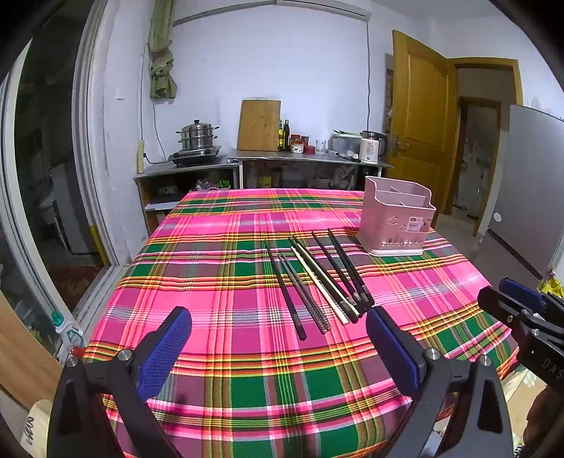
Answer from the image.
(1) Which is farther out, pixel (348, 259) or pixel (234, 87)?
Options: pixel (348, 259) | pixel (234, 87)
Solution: pixel (234, 87)
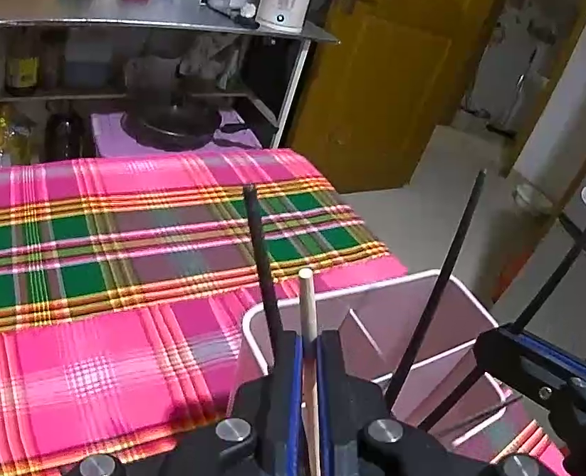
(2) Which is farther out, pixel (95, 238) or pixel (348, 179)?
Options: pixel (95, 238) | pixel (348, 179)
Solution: pixel (348, 179)
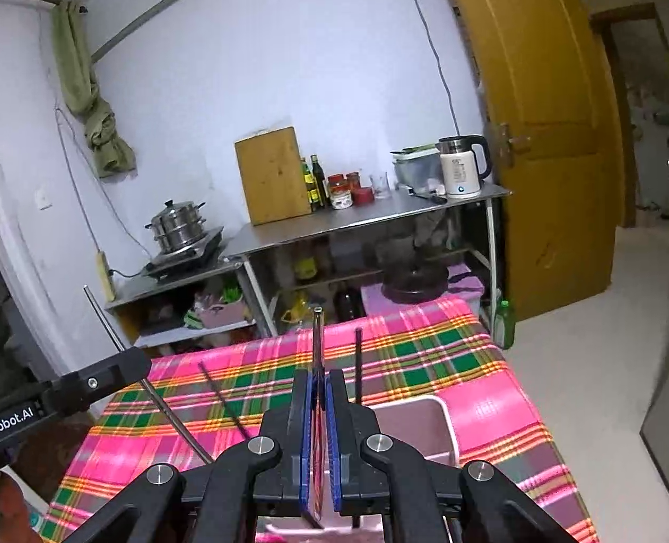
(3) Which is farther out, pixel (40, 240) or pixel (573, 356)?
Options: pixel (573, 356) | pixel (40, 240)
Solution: pixel (573, 356)
